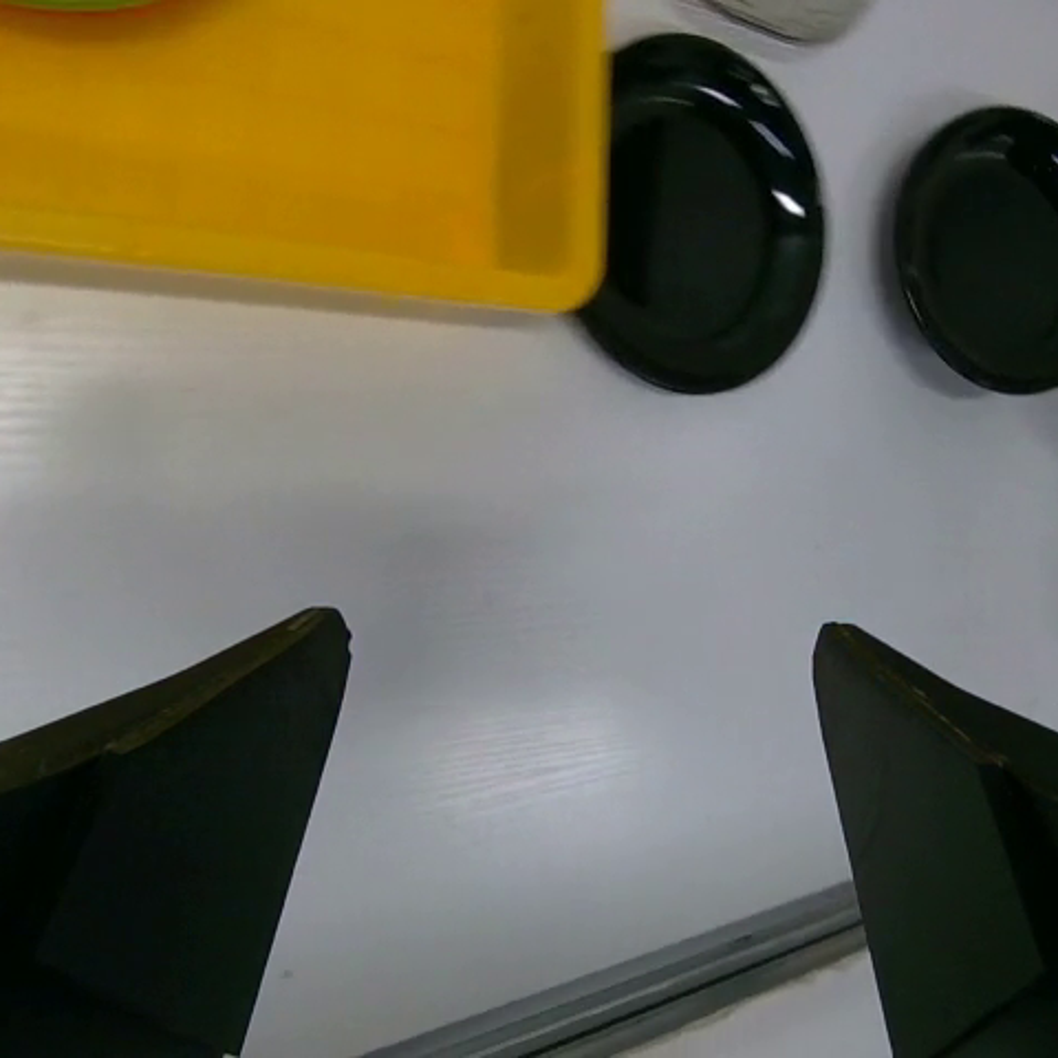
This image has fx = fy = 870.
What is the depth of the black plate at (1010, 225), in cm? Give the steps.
True size: about 15.2 cm
Edge pixels: (1011, 109), (1011, 393)
Apparent size = 393 - 109 = 284 px
Distance = focal length * true size / apparent size = 870 * 15.2 / 284 = 46.6 cm
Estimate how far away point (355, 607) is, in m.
0.330
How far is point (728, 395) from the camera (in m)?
0.412
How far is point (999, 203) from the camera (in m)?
0.475
